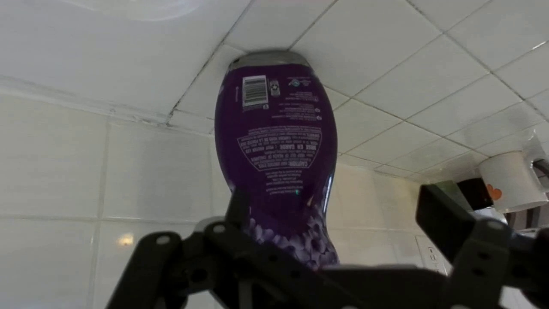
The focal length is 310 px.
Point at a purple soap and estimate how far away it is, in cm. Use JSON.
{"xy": [275, 122], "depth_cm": 24.8}
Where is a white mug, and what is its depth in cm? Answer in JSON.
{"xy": [517, 191], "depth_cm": 57.5}
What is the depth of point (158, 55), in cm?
27.6
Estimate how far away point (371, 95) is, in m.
0.370
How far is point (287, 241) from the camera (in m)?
0.209
